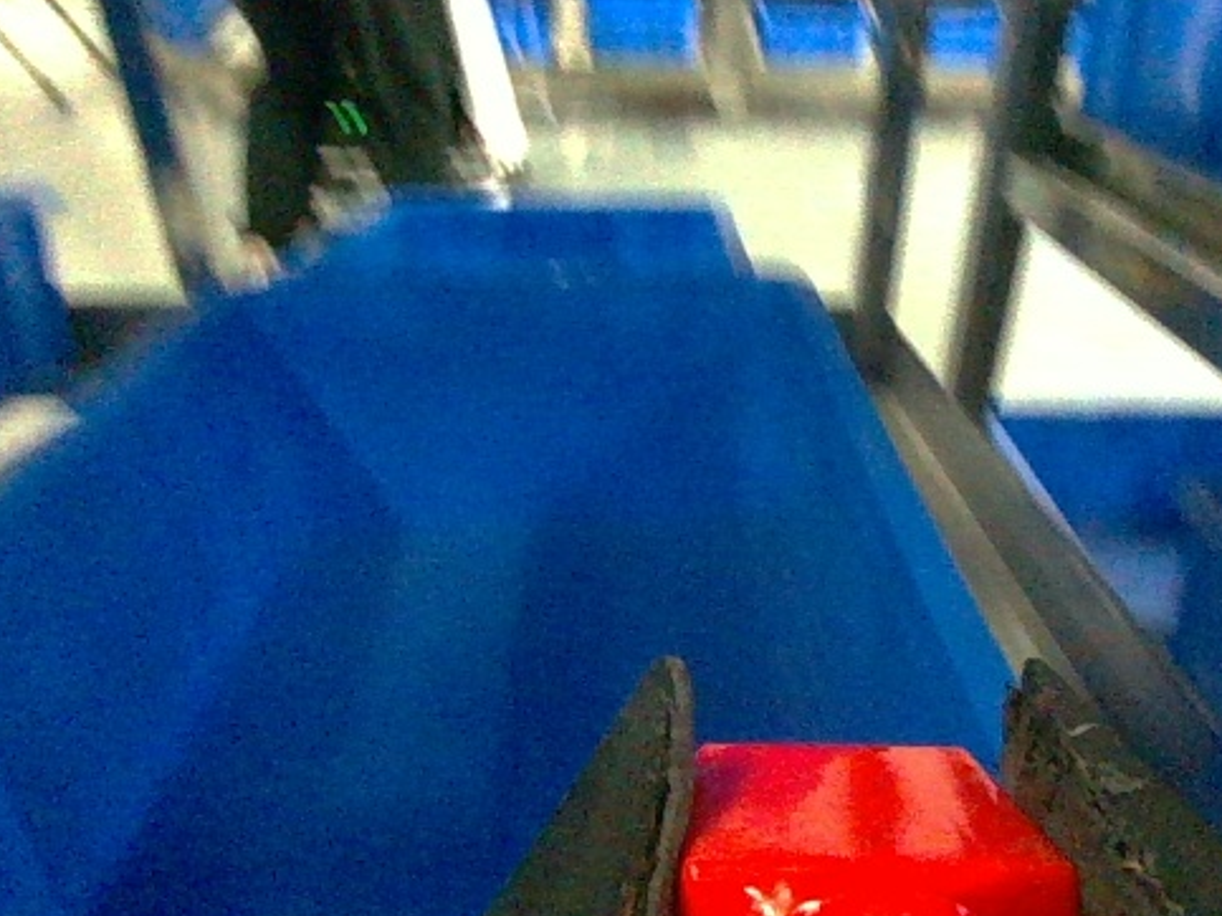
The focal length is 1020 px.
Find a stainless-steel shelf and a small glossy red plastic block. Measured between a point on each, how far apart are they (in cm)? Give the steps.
Stainless-steel shelf: at (1025, 196), depth ~ 90.0 cm
Small glossy red plastic block: at (874, 907), depth ~ 7.2 cm
Difference in the image plane ~ 34.8 cm
Depth difference = 90.0 - 7.2 = 82.8 cm
Total distance = sqrt(difference in the image plane**2 + depth difference**2) = sqrt(34.8**2 + 82.8**2) = 89.8 cm
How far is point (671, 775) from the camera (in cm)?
7.7
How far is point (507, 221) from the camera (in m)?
1.007
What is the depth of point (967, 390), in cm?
104.6
